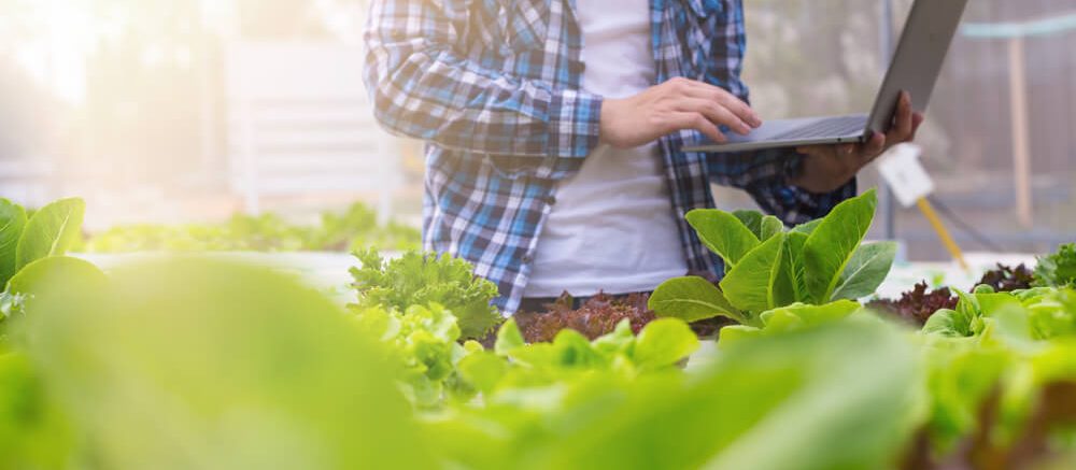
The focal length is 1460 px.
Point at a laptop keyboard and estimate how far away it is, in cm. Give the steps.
Position in the image: (826, 128)
Opposite edges: (773, 138), (865, 122)
Size in pixels = √((865 - 773)² + (138 - 122)²) = 93 px
Real size ≈ 11.5 cm
Distance = focal length × real size / size in pixels = 1460 × 11.5 / 93 = 180.5 cm
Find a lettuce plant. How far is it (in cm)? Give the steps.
Position in the image: (779, 264)
Opposite edges: (650, 298), (895, 244)
Size in pixels = √((895 - 650)² + (298 - 244)²) = 251 px
Real size ≈ 23.0 cm
Distance = focal length × real size / size in pixels = 1460 × 23.0 / 251 = 133.8 cm
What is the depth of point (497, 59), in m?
1.87
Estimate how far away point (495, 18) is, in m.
1.85
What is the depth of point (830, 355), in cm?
83.0
